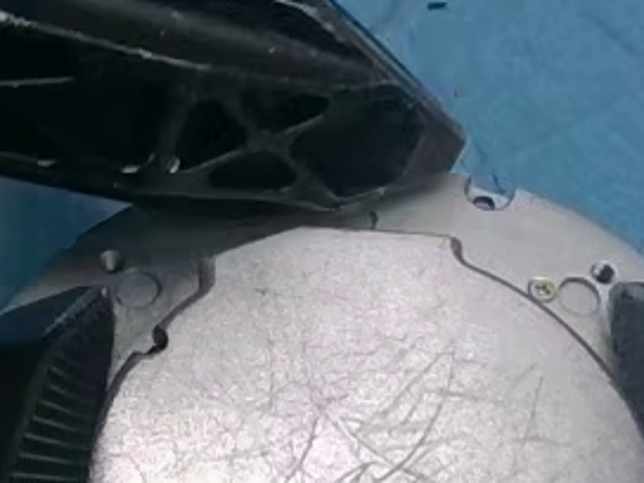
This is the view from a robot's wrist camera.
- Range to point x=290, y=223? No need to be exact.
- 108 mm
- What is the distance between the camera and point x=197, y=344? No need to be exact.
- 96 mm
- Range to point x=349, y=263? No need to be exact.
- 102 mm
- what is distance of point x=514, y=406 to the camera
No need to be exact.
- 94 mm
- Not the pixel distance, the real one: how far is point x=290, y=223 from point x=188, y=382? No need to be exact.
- 24 mm
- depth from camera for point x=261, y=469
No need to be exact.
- 88 mm
